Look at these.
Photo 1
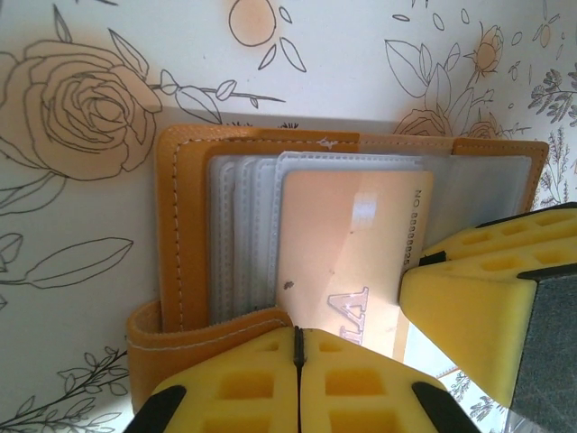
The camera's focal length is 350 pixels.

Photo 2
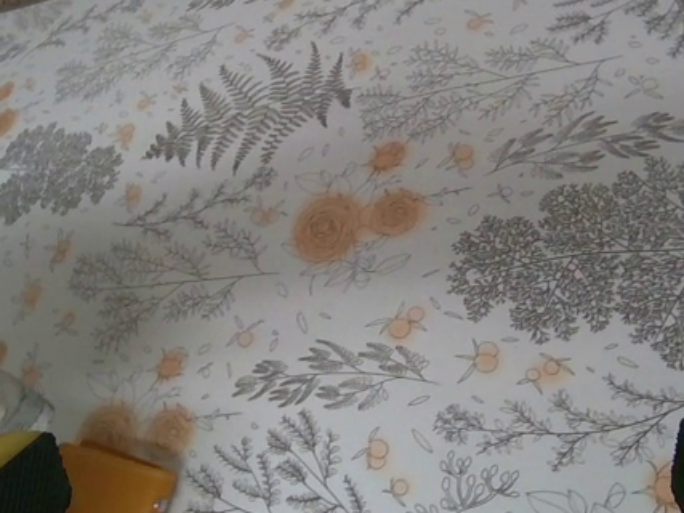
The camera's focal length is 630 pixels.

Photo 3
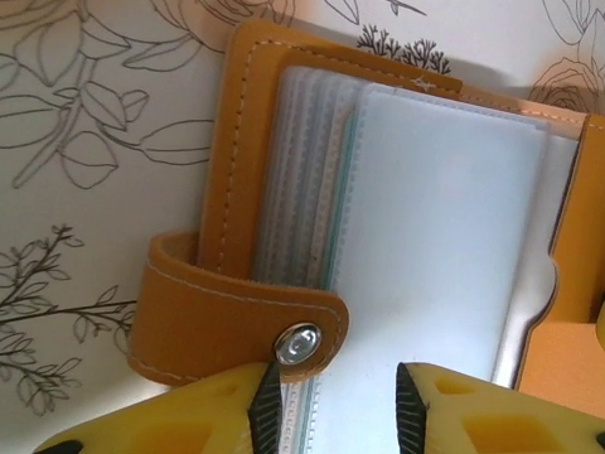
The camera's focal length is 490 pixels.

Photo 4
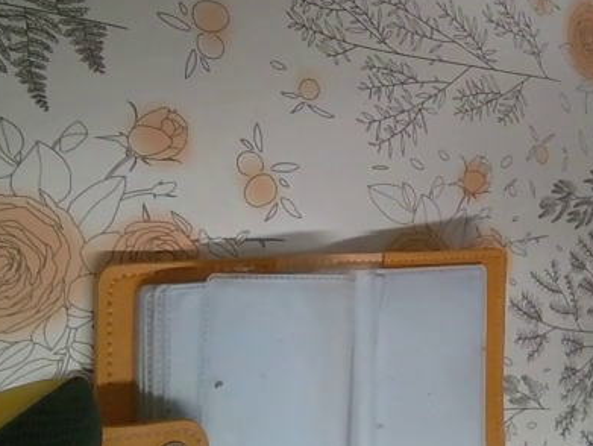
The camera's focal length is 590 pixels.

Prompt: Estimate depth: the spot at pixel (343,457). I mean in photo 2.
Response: About 310 mm.

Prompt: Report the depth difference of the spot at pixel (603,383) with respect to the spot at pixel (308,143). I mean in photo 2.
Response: About -118 mm.

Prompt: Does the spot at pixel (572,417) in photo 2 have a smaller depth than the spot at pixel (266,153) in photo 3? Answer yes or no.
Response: No.

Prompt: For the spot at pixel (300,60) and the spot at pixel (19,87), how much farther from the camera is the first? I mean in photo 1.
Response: About 30 mm.

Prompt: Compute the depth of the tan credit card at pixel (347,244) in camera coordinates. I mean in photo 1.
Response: About 99 mm.

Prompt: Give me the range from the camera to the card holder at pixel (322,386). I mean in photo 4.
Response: About 206 mm.

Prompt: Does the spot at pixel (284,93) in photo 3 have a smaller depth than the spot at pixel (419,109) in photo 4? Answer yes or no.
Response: Yes.

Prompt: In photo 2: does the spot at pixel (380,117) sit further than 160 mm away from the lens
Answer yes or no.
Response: Yes.

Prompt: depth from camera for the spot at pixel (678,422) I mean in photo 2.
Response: About 264 mm.

